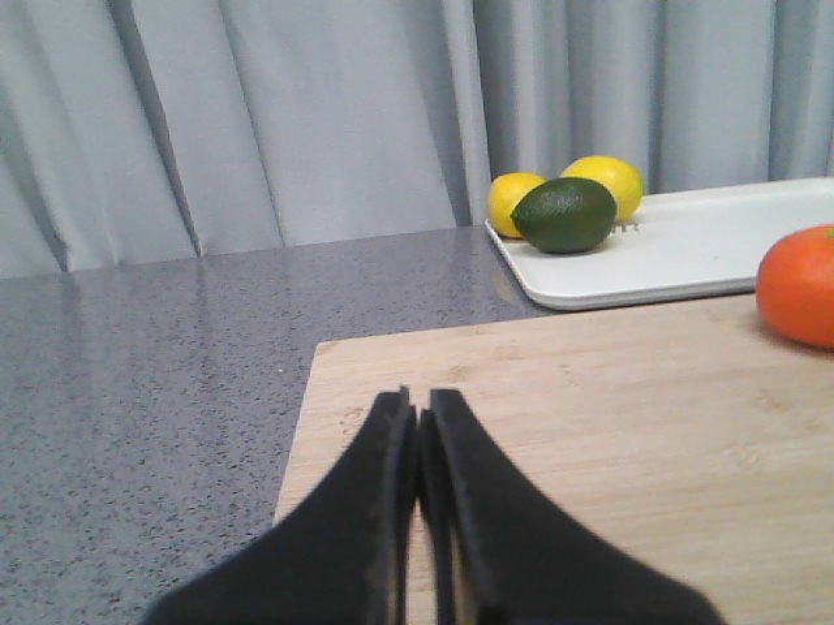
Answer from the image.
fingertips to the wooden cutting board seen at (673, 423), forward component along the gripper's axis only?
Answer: Roughly 5.4 in.
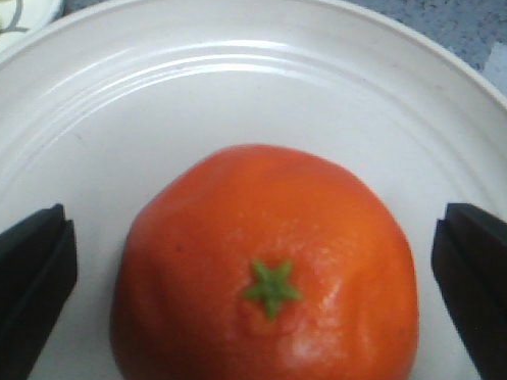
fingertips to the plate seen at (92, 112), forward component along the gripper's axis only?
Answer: Roughly 2.3 in.
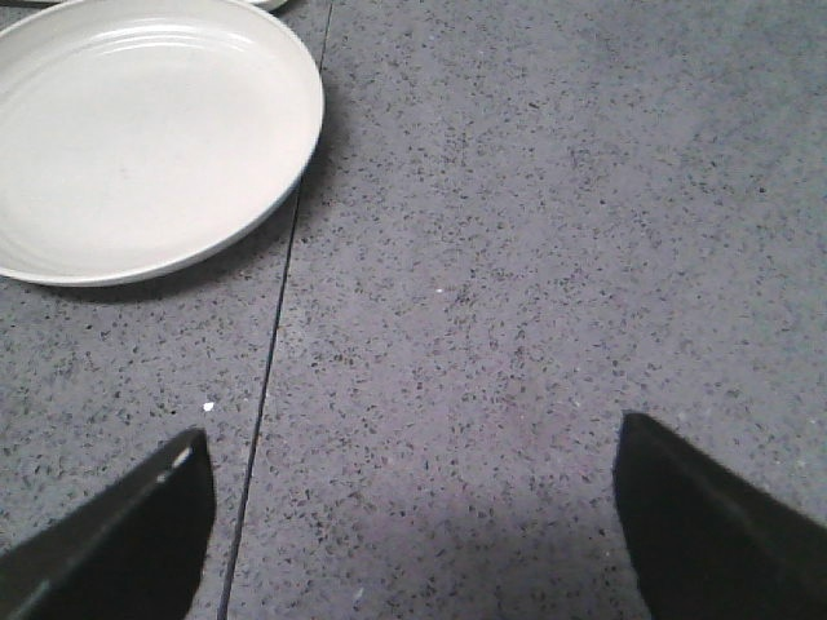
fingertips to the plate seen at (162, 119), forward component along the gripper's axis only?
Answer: Roughly 10.1 in.
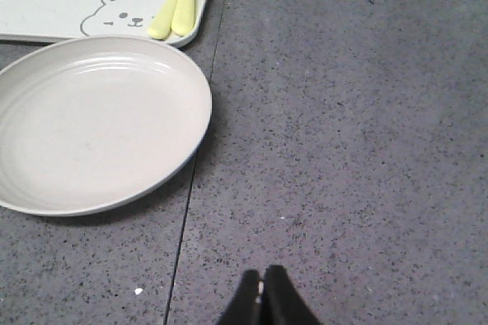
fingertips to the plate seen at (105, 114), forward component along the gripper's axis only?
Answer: Roughly 10.2 in.
